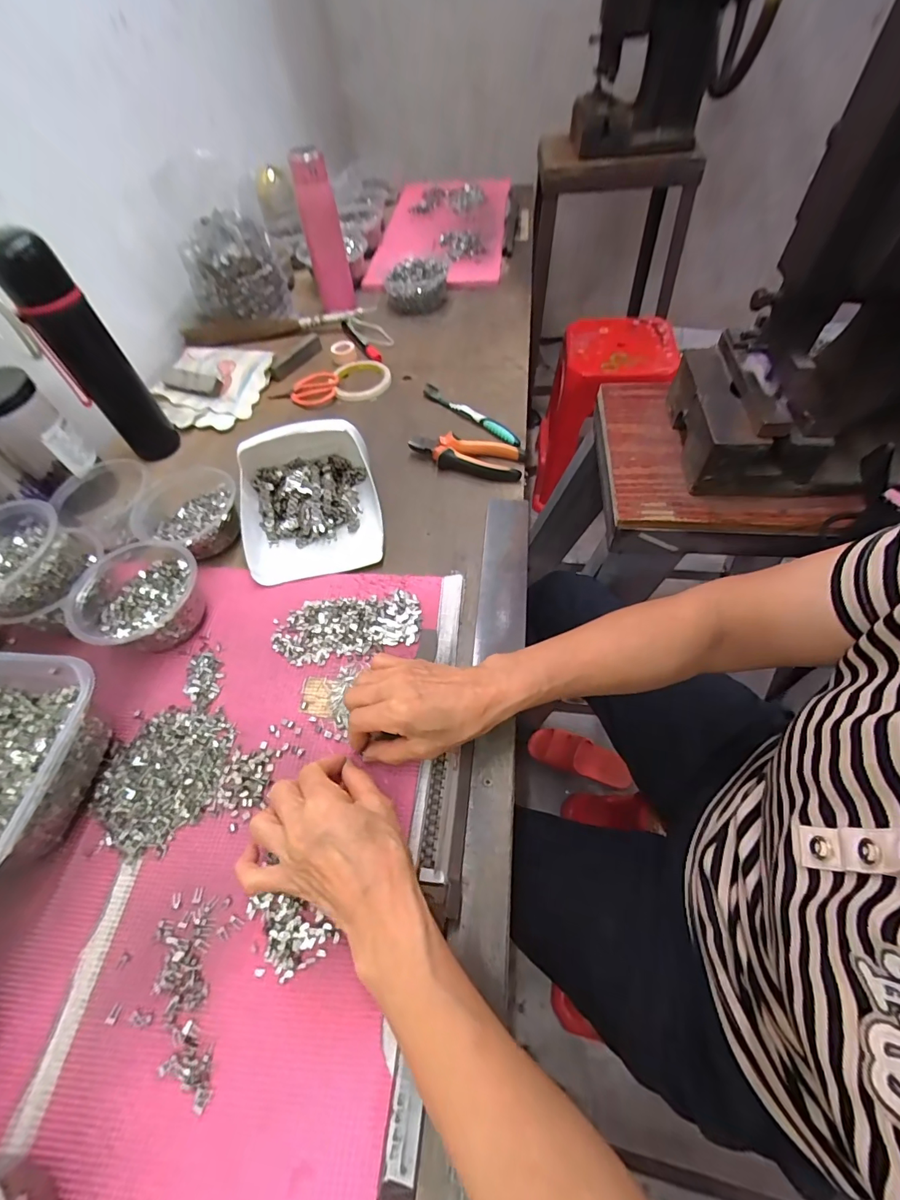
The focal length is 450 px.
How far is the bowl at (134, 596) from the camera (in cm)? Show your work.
Edges: (63, 605), (205, 605)
True span across the view ≈ 14.3 cm
Apparent span = 205 − 63 = 142 px
Depth = focal length × true span ÷ apparent span = 450 × 14.3 ÷ 142 = 45.3 cm
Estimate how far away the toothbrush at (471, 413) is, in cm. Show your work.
Edges: (424, 388), (521, 444)
True span across the view ≈ 16.0 cm
Apparent span = √((521 − 424)² + (444 − 388)²) = 112 px
Depth = focal length × true span ÷ apparent span = 450 × 16.0 ÷ 112 = 64.3 cm
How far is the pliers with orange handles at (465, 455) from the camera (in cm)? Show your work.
Edges: (408, 445), (522, 467)
True span across the view ≈ 15.1 cm
Apparent span = √((522 − 408)² + (467 − 445)²) = 116 px
Depth = focal length × true span ÷ apparent span = 450 × 15.1 ÷ 116 = 58.6 cm
